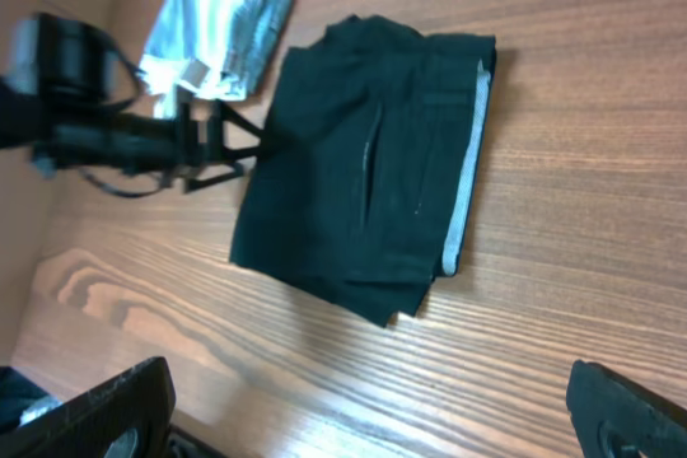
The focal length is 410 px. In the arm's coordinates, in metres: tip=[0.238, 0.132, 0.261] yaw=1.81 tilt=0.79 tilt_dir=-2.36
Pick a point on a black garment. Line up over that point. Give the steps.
Black garment: at (353, 192)
Spot straight below the gripper: (537, 341)
Offset right in the picture ≈ -0.166 m
Offset up in the picture ≈ 0.142 m
Picture right, in the arm's axes = (cos(yaw), sin(yaw)) = (cos(1.81), sin(1.81)) = (-0.237, 0.972)
Picture up, in the arm's axes = (-sin(yaw), cos(yaw)) = (-0.972, -0.237)
Move = offset right * picture right + offset up * picture up = -0.166 * (-0.237, 0.972) + 0.142 * (-0.972, -0.237) = (-0.099, -0.195) m
Goal = tip + move = (0.238, 0.132) + (-0.099, -0.195) = (0.139, -0.063) m
Length of the move = sqrt((-0.099)^2 + (-0.195)^2) = 0.219 m
Already lined up (within 0.02 m)? 0.219 >= 0.02, so no
